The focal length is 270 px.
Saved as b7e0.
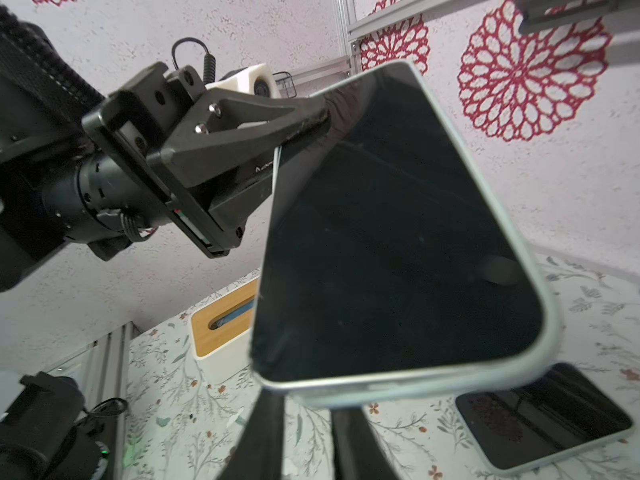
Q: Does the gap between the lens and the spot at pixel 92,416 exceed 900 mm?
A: no
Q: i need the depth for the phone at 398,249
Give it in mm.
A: about 75 mm
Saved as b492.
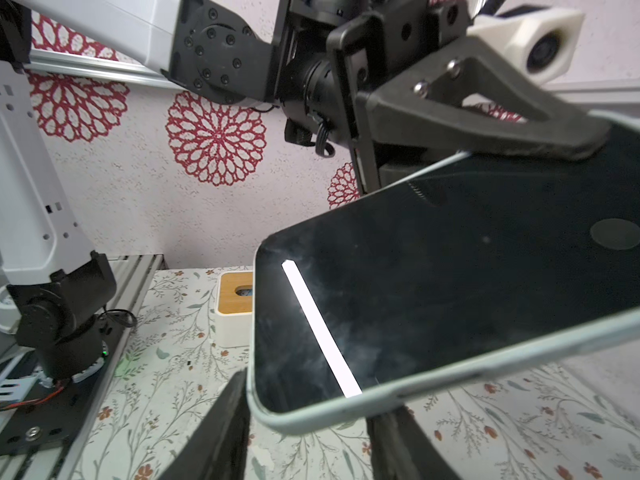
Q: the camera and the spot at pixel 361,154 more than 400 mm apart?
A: no
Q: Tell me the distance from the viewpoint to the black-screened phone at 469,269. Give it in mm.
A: about 83 mm
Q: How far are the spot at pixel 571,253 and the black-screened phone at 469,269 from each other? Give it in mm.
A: about 25 mm
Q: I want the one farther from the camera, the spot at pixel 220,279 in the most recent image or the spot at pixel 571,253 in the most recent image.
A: the spot at pixel 220,279 in the most recent image
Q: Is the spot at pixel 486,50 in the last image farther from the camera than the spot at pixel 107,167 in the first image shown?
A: no
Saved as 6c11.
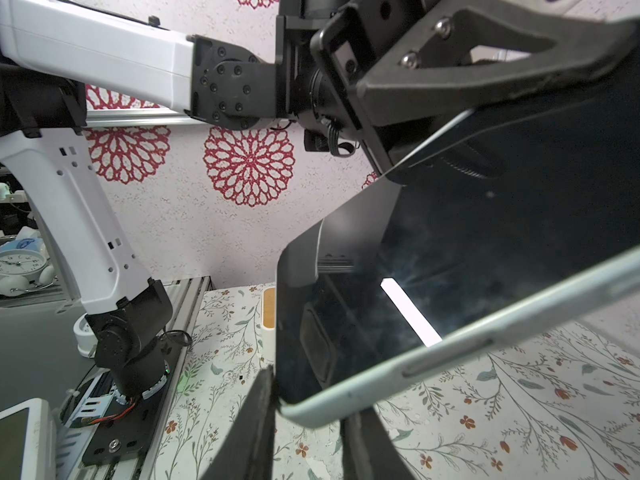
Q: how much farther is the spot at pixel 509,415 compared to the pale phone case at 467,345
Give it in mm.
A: about 300 mm
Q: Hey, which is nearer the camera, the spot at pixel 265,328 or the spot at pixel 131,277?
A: the spot at pixel 131,277
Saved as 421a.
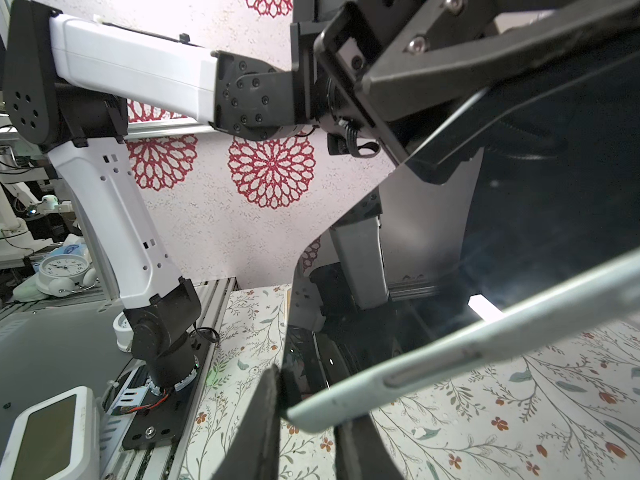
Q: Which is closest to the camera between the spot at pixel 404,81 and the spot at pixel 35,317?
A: the spot at pixel 404,81
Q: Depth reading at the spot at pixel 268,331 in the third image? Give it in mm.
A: about 426 mm
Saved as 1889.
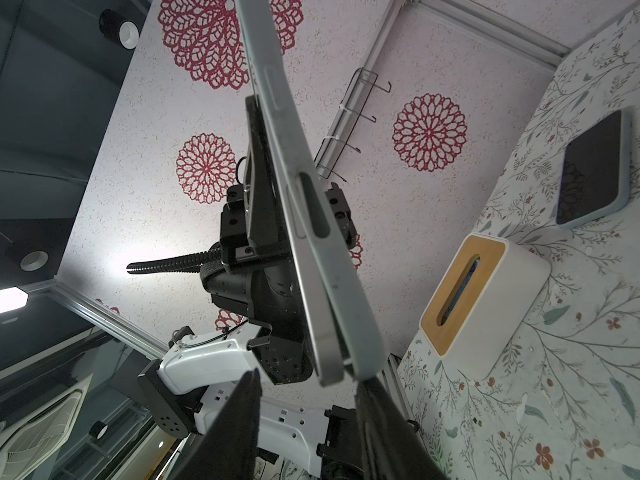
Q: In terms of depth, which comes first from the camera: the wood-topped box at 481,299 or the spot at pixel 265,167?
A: the spot at pixel 265,167
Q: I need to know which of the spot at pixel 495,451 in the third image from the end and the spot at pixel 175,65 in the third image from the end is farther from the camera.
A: the spot at pixel 495,451 in the third image from the end
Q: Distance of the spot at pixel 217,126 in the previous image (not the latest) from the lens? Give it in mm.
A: about 224 mm
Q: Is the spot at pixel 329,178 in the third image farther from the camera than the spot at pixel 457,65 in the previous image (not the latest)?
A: yes
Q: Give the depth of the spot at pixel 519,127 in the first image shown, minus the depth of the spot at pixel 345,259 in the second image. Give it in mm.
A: 392 mm
